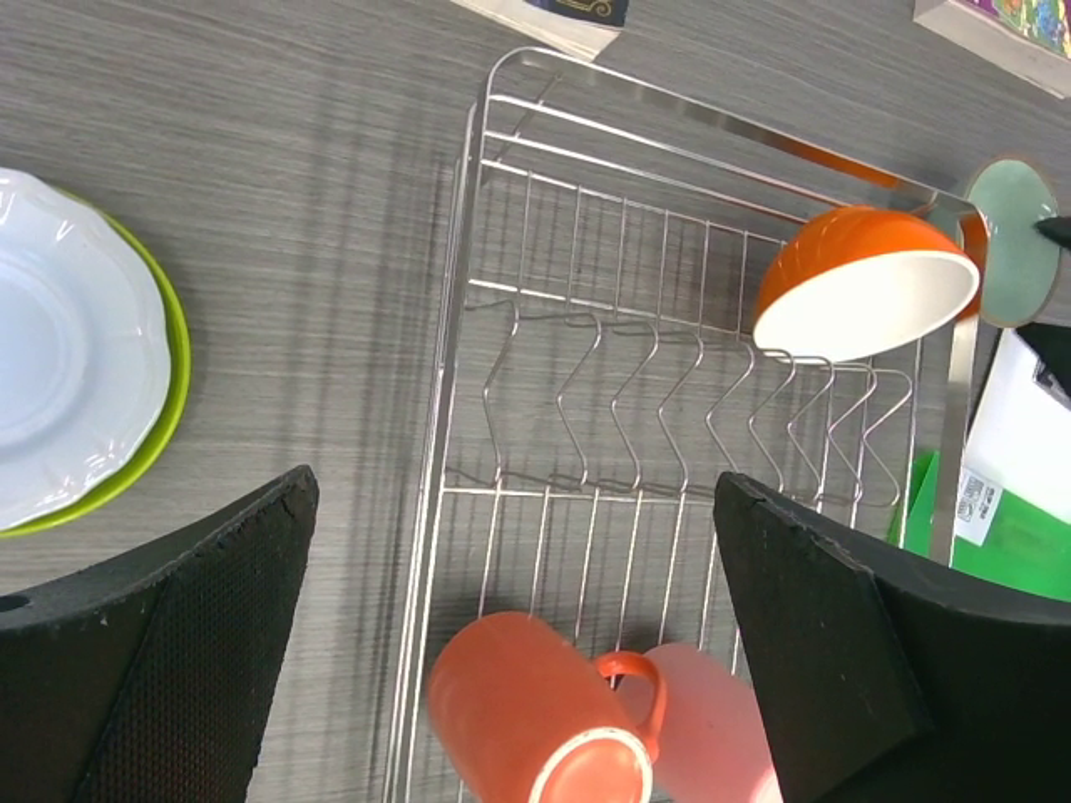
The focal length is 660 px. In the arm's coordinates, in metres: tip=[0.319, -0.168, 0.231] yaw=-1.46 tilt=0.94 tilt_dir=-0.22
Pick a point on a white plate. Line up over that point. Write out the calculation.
White plate: at (84, 335)
Going straight down, the gripper lands at: (360, 439)
Offset right in the picture ≈ -0.118 m
Offset up in the picture ≈ 0.047 m
Picture right, in the arm's axes = (cos(yaw), sin(yaw)) = (cos(-1.46), sin(-1.46)) = (0.111, -0.994)
Picture up, in the arm's axes = (-sin(yaw), cos(yaw)) = (0.994, 0.111)
Move = offset right * picture right + offset up * picture up = -0.118 * (0.111, -0.994) + 0.047 * (0.994, 0.111) = (0.034, 0.123) m
New position = tip + move = (0.319, -0.168) + (0.034, 0.123) = (0.353, -0.045) m
Length of the move = sqrt(0.034^2 + 0.123^2) = 0.128 m
Lined up before moving (within 0.02 m)? 0.128 >= 0.02, so no
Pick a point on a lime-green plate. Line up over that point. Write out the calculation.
Lime-green plate: at (161, 434)
Going straight down, the gripper lands at: (360, 439)
Offset right in the picture ≈ -0.090 m
Offset up in the picture ≈ 0.005 m
Picture right, in the arm's axes = (cos(yaw), sin(yaw)) = (cos(-1.46), sin(-1.46)) = (0.111, -0.994)
Picture up, in the arm's axes = (-sin(yaw), cos(yaw)) = (0.994, 0.111)
Move = offset right * picture right + offset up * picture up = -0.090 * (0.111, -0.994) + 0.005 * (0.994, 0.111) = (-0.005, 0.090) m
New position = tip + move = (0.319, -0.168) + (-0.005, 0.090) = (0.314, -0.078) m
Length of the move = sqrt((-0.005)^2 + 0.090^2) = 0.090 m
Lined up before moving (within 0.02 m)? 0.090 >= 0.02, so no
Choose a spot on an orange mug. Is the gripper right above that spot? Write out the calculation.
Orange mug: at (529, 720)
Going straight down, the gripper lands at: (360, 439)
Offset right in the picture ≈ 0.049 m
Offset up in the picture ≈ -0.111 m
Picture right, in the arm's axes = (cos(yaw), sin(yaw)) = (cos(-1.46), sin(-1.46)) = (0.111, -0.994)
Picture up, in the arm's axes = (-sin(yaw), cos(yaw)) = (0.994, 0.111)
Move = offset right * picture right + offset up * picture up = 0.049 * (0.111, -0.994) + (-0.111) * (0.994, 0.111) = (-0.105, -0.061) m
New position = tip + move = (0.319, -0.168) + (-0.105, -0.061) = (0.214, -0.229) m
Length of the move = sqrt((-0.105)^2 + (-0.061)^2) = 0.121 m
Lined up (within 0.02 m)? 0.121 >= 0.02, so no
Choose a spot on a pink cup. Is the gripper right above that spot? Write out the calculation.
Pink cup: at (715, 760)
Going straight down, the gripper lands at: (360, 439)
Offset right in the picture ≈ 0.151 m
Offset up in the picture ≈ -0.155 m
Picture right, in the arm's axes = (cos(yaw), sin(yaw)) = (cos(-1.46), sin(-1.46)) = (0.111, -0.994)
Picture up, in the arm's axes = (-sin(yaw), cos(yaw)) = (0.994, 0.111)
Move = offset right * picture right + offset up * picture up = 0.151 * (0.111, -0.994) + (-0.155) * (0.994, 0.111) = (-0.137, -0.167) m
New position = tip + move = (0.319, -0.168) + (-0.137, -0.167) = (0.182, -0.335) m
Length of the move = sqrt((-0.137)^2 + (-0.167)^2) = 0.216 m
Lined up (within 0.02 m)? 0.216 >= 0.02, so no
